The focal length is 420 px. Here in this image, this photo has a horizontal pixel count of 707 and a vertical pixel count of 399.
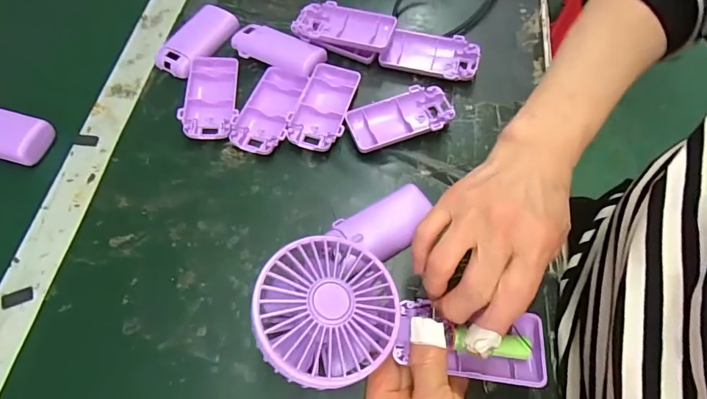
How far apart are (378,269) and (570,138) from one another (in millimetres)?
152

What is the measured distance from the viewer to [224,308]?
0.32 meters

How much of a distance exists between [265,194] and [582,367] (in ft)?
0.89

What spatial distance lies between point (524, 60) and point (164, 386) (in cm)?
42.7

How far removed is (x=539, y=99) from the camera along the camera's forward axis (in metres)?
0.29

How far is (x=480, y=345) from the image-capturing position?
0.783 feet

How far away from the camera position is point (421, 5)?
483mm

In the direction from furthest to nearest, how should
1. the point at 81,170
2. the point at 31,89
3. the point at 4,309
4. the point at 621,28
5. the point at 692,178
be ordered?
the point at 31,89 > the point at 81,170 > the point at 4,309 > the point at 621,28 > the point at 692,178

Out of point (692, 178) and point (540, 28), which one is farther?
point (540, 28)

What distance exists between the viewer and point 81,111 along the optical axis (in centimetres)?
94.9

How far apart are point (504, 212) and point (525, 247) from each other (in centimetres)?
2.3

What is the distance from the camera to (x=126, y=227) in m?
0.35

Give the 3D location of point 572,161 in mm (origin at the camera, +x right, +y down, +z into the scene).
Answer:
(144, -25, 274)

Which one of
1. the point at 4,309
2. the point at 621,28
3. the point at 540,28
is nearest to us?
the point at 621,28

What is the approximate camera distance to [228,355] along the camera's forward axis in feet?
0.99

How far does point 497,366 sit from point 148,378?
0.24 meters

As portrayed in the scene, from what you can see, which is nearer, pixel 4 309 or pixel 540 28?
pixel 4 309

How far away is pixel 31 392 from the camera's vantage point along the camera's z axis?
292 millimetres

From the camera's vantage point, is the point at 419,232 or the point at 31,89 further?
the point at 31,89

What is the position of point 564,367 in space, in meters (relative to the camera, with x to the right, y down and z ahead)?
(0.145, 0.115, 0.287)

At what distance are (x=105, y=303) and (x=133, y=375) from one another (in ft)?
0.20

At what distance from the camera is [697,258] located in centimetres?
20.6

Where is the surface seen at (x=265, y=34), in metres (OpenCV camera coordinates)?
(-0.089, -0.166, 0.423)
